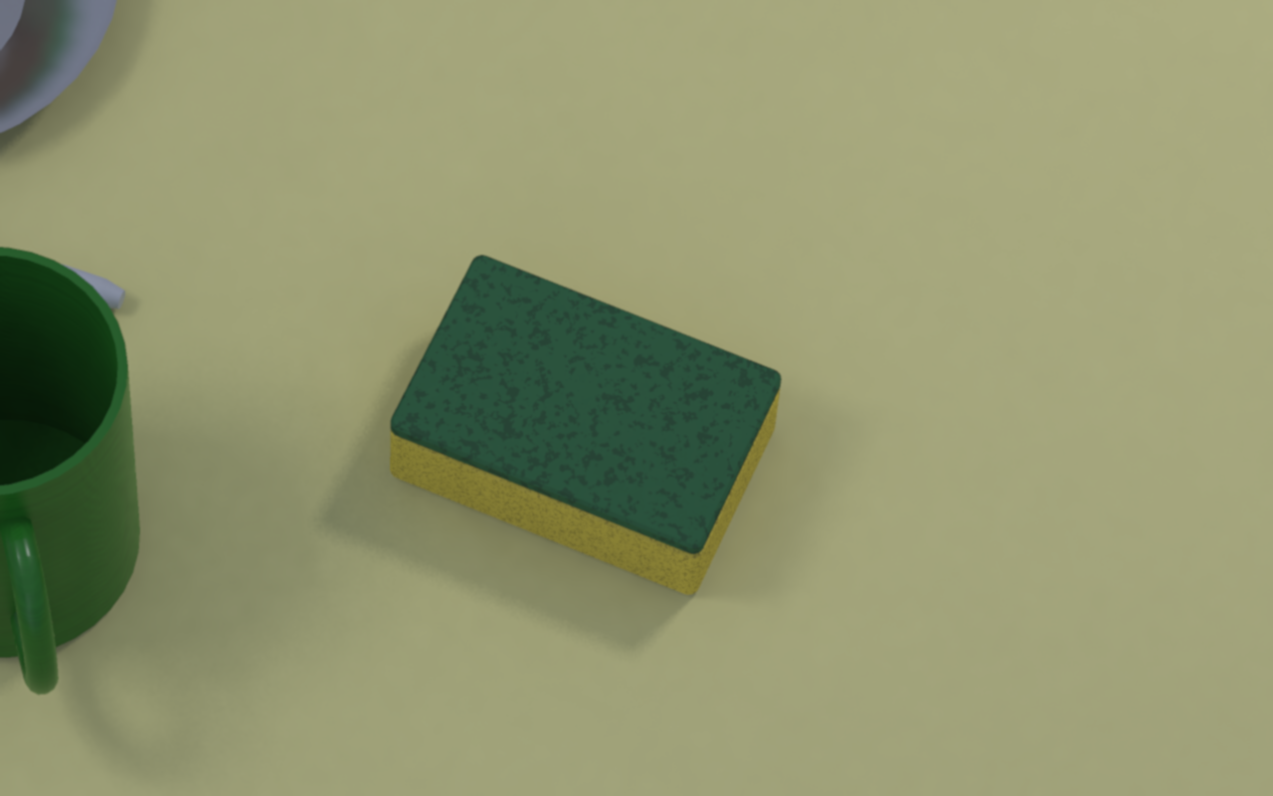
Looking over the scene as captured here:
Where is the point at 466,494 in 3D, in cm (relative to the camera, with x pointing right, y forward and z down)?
(-5.3, 180.6, 3.0)

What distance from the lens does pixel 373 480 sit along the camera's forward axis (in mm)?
1819

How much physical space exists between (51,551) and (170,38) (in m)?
0.235

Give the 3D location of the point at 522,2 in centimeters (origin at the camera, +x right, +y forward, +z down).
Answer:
(-3.8, 190.6, -13.2)

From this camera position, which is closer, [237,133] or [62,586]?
[62,586]

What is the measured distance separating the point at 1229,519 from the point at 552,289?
22.8 centimetres

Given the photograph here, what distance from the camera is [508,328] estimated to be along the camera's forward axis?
180.7 cm

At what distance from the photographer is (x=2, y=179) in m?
1.865

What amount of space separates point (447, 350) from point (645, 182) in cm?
11.1

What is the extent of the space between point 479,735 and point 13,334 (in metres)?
0.190

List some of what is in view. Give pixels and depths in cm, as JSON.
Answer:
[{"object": "sponge", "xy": [584, 424], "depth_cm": 179.1}]

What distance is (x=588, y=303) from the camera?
1812 mm

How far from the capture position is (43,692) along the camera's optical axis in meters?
1.727

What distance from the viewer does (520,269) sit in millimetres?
1818

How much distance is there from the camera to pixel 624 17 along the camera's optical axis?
6.251ft

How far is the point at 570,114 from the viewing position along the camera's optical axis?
1886mm
